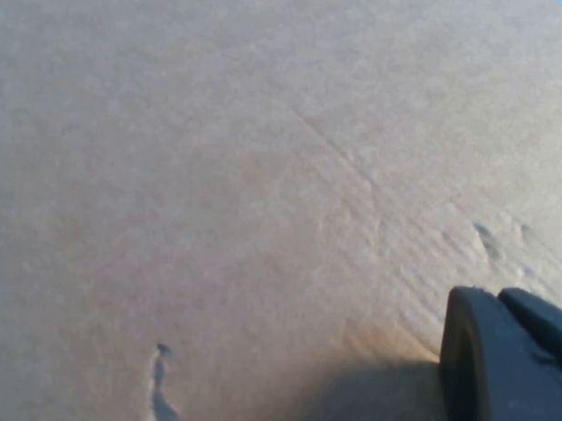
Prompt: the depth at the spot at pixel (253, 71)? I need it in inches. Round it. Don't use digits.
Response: seven inches

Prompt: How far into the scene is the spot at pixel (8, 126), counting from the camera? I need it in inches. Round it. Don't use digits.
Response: five inches

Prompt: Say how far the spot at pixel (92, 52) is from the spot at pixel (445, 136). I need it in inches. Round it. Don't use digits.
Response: four inches

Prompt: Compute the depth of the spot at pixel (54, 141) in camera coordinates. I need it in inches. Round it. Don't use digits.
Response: five inches

